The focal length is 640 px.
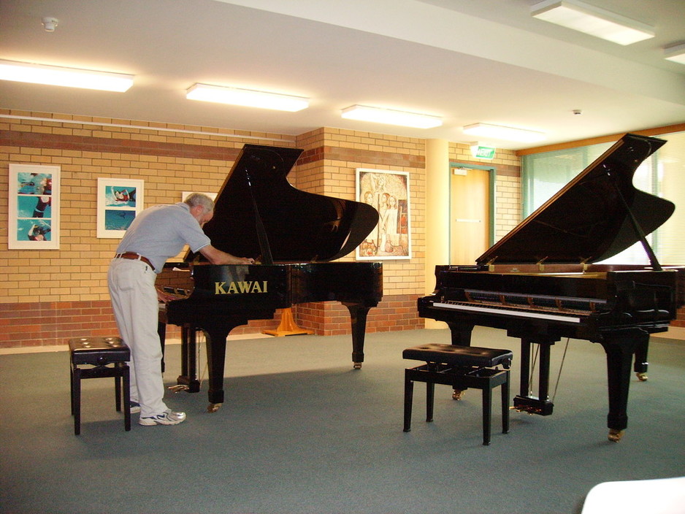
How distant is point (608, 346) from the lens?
3758 millimetres

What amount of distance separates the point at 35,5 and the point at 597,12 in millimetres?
4364

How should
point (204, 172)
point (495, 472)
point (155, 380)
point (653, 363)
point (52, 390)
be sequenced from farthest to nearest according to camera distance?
1. point (204, 172)
2. point (653, 363)
3. point (52, 390)
4. point (155, 380)
5. point (495, 472)

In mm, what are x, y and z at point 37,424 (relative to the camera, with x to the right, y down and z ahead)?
(-2056, 1130, 4293)

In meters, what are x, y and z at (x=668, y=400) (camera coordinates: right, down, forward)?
(2.61, 1.15, 5.10)

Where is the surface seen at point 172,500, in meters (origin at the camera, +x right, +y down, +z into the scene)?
(-0.80, 1.15, 3.00)

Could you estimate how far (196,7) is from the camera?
177 inches

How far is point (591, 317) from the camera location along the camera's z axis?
3.71 metres

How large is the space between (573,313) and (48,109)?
21.2 feet

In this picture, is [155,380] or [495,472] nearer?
[495,472]

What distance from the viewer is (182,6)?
175 inches

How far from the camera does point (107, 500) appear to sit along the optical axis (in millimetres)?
2982

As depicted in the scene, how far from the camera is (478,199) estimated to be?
420 inches

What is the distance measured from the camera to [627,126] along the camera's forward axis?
29.5 ft

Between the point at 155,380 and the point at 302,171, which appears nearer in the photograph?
the point at 155,380

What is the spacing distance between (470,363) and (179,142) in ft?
19.5

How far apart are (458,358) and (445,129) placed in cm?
570

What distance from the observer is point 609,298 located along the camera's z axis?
376 cm

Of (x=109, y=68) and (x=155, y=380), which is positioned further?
(x=109, y=68)

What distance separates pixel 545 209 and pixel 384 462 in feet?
6.72

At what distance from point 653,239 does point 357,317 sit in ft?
17.2

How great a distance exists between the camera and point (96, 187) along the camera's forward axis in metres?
8.00

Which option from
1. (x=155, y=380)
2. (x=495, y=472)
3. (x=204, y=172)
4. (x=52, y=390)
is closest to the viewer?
(x=495, y=472)
